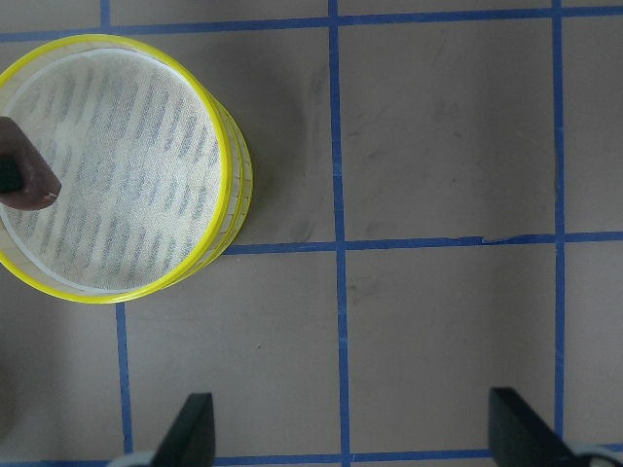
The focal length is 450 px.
Question: What is the depth value of the spot at (x=187, y=45)? [inches] Just the number.
Answer: 18.7

Question: Please identify which of the spot at (x=374, y=336) and the spot at (x=39, y=255) is nearest the camera.
Answer: spot at (x=39, y=255)

Question: Tell me if the spot at (x=111, y=413) is nearer to the camera than 9 inches.
Answer: No.

